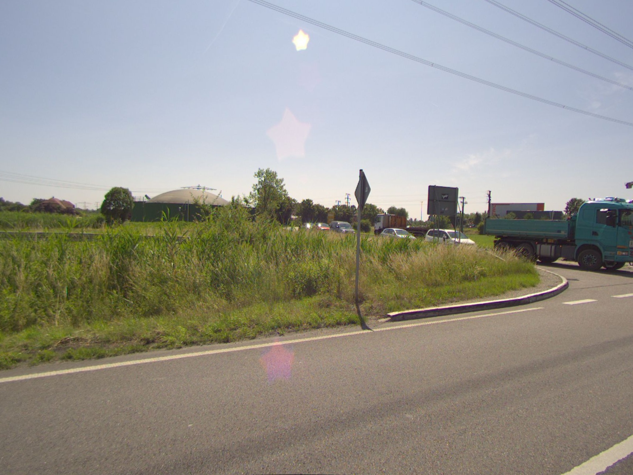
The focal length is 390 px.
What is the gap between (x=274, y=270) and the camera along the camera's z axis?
10.4m

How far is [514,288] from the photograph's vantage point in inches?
437

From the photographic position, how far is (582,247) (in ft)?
66.5

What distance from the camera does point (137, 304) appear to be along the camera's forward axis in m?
7.06

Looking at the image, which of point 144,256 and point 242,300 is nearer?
point 242,300

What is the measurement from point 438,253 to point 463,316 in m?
5.30

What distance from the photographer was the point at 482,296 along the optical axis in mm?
9477

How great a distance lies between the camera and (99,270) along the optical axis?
23.4ft

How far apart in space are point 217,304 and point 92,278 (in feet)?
7.73

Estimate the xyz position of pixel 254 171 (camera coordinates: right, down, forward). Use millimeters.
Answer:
(-11191, -11324, 69679)

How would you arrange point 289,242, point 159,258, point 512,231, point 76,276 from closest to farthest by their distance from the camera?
point 76,276, point 159,258, point 289,242, point 512,231

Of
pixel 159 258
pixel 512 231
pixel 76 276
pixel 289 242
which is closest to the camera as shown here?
pixel 76 276

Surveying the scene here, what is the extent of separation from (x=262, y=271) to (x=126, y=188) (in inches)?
2930

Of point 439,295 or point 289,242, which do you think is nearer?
point 439,295

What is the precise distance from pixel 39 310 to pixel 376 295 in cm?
617

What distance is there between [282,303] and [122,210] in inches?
2933

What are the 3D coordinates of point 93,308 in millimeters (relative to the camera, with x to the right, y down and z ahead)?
(-3899, 1188, 6614)

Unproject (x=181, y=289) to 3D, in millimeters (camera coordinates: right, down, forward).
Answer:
(-2756, 1014, 7800)

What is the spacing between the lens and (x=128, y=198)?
72.9 m

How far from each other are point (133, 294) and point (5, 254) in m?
2.33

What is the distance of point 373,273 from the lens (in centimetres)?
1164

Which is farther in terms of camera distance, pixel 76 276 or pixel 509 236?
pixel 509 236

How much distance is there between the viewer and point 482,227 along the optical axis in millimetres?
25397
